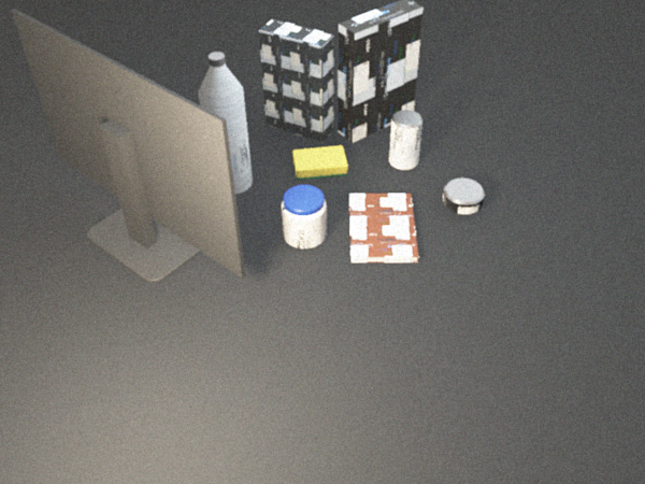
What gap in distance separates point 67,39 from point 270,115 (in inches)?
22.84

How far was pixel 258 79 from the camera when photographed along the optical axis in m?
1.895

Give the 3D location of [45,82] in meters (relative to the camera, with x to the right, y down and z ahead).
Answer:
(-0.527, -0.304, 1.382)

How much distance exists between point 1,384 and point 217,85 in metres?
0.657

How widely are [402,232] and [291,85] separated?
44.2 cm

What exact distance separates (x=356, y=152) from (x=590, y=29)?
0.904 metres

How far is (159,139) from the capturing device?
1.209 m

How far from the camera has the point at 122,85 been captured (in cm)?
119.2

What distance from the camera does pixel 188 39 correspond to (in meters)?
2.048

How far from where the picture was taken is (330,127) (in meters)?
1.707

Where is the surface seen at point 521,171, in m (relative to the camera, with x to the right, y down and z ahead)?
(0.447, -0.158, 1.610)

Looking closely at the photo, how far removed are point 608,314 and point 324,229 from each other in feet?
1.826

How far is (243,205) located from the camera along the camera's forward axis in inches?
60.51

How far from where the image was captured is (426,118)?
1.759 meters

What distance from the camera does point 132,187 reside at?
1.325m

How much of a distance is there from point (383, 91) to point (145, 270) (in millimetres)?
677

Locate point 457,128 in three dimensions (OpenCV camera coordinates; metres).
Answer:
(0.325, -0.273, 1.729)

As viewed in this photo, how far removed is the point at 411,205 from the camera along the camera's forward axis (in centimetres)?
151.1
